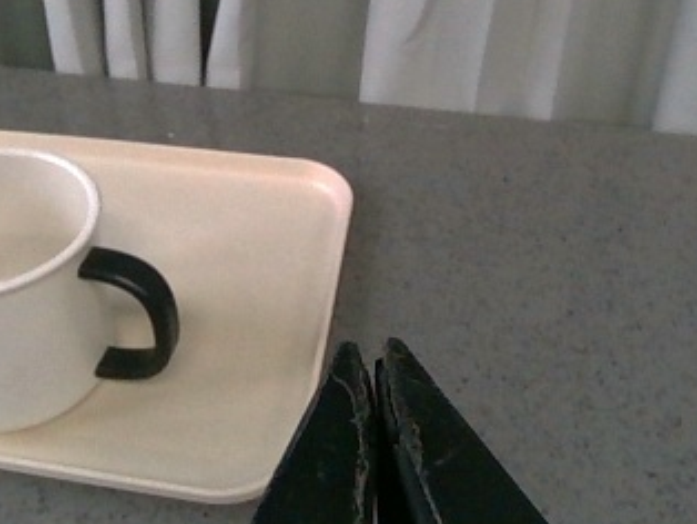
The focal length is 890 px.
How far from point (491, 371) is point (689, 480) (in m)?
0.091

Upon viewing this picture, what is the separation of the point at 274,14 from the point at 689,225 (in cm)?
28.3

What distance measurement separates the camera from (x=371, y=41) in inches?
22.05

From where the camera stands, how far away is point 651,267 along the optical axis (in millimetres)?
475

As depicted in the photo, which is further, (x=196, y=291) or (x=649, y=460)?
(x=196, y=291)

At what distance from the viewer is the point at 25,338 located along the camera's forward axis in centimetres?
33.3

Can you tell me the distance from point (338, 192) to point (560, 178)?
13.6 centimetres

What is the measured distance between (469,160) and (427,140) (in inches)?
1.28

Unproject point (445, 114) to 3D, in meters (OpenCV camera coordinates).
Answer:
(0.064, -0.099, 0.588)

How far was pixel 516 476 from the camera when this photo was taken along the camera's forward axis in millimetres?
371

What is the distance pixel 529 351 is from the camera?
42.4 centimetres

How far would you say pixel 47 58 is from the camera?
2.049 feet

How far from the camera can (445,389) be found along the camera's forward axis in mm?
404

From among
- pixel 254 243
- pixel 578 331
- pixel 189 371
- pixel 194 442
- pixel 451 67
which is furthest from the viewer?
pixel 451 67

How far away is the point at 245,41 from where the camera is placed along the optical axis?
56.9cm

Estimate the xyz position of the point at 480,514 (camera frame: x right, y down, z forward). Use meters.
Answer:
(0.011, 0.020, 0.074)

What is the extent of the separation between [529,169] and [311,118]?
14.4 centimetres

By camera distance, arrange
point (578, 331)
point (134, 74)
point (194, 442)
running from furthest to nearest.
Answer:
1. point (134, 74)
2. point (578, 331)
3. point (194, 442)

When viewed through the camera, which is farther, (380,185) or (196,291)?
(380,185)

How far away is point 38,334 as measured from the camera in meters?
0.336

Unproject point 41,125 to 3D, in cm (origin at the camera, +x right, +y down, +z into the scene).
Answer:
(-20.0, -8.9, 56.1)

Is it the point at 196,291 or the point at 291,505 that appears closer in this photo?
the point at 291,505

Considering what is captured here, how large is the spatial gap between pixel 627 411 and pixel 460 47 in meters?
0.252
